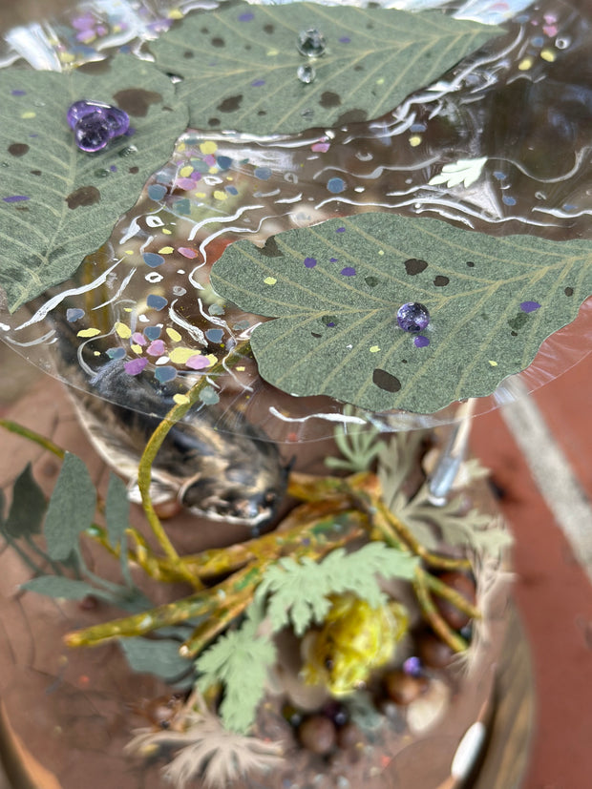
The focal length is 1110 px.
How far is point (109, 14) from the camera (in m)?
0.31
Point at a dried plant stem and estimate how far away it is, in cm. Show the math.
Location: (155, 448)
Edges: (162, 550), (237, 345)
Apparent size = sqrt((237 - 162)**2 + (550 - 345)**2) = 218 px
Real size ~ 5.4 cm
Depth = focal length * real size / apparent size = 1110 * 5.4 / 218 = 27.5 cm
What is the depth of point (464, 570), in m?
0.38
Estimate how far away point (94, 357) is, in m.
0.24
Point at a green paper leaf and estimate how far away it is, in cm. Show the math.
Location: (326, 580)
Edges: (259, 601), (413, 557)
Apparent size = sqrt((413 - 259)**2 + (601 - 557)**2) = 160 px
Real size ~ 4.5 cm
Depth = focal length * real size / apparent size = 1110 * 4.5 / 160 = 31.2 cm
